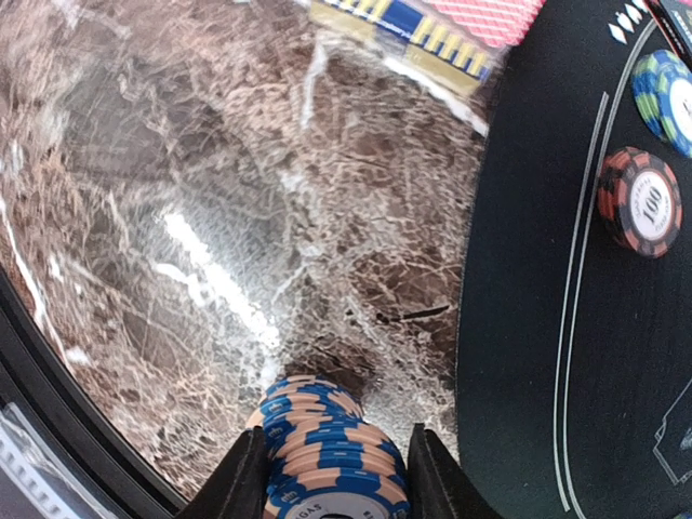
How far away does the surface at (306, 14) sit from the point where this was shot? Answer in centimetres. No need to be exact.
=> 12 centimetres
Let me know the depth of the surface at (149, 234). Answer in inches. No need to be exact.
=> 5 inches
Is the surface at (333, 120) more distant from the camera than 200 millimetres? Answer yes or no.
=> No
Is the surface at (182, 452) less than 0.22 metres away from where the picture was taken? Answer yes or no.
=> Yes
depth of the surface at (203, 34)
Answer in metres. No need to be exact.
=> 0.12 metres
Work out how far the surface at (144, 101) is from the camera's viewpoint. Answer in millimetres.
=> 124 millimetres
